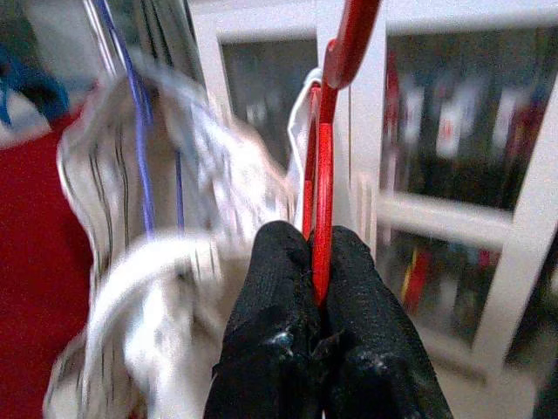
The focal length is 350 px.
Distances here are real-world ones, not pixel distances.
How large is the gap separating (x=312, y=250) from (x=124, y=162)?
10.91 inches

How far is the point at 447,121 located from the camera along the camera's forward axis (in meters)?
0.672

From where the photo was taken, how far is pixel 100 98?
0.250 m

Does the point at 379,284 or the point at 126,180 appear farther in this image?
the point at 126,180

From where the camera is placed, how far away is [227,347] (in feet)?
0.202

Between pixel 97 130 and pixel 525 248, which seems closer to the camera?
pixel 97 130

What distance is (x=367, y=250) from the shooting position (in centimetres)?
8.4

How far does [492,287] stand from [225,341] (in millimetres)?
828

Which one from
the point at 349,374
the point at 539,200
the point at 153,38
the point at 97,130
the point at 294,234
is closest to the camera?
the point at 349,374

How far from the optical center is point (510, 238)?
65.1 centimetres

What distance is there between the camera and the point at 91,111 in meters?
0.258

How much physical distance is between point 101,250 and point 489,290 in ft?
2.501

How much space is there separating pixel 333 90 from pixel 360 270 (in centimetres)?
3.8

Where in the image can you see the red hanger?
(325, 166)

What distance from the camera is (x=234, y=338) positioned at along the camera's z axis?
62 millimetres

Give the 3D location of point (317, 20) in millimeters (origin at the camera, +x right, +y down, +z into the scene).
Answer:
(70, -326, 622)

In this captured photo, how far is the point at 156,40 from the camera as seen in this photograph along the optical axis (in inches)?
45.75

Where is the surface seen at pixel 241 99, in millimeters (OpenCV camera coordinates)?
(-91, -264, 884)
